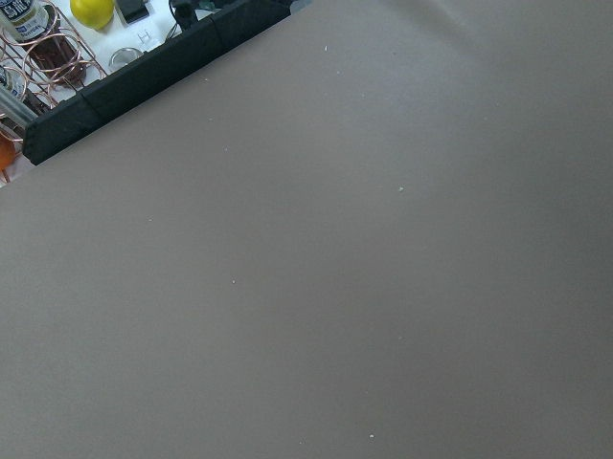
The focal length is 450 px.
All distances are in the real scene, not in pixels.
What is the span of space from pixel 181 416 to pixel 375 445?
18.8 centimetres

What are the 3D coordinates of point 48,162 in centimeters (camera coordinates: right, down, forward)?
(-32.1, -8.7, 55.2)

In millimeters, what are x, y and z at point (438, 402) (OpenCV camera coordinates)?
(123, 160, 418)

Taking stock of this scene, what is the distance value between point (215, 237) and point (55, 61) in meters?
0.351

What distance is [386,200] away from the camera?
492 mm

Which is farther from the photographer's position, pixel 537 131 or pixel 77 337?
pixel 537 131

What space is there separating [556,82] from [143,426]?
0.593 meters

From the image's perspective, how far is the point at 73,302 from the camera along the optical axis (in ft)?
1.593

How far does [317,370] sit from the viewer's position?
1.437ft

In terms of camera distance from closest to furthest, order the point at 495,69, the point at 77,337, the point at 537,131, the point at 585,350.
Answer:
1. the point at 585,350
2. the point at 77,337
3. the point at 537,131
4. the point at 495,69

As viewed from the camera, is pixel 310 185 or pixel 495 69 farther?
pixel 495 69

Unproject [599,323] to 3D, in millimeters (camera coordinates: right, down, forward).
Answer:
(282, 88, 428)

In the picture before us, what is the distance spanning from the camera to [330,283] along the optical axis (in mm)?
466

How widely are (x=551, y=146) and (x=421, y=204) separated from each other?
16.2 centimetres

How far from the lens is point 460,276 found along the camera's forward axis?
0.456 metres

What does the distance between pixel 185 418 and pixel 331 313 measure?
0.578 ft

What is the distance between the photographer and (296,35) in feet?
1.920

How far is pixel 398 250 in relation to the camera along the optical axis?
471 mm

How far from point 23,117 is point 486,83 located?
54.6cm

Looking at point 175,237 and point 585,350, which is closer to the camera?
point 585,350

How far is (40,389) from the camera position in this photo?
0.457 m

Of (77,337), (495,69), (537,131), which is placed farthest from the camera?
(495,69)

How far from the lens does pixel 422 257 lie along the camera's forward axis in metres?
0.466
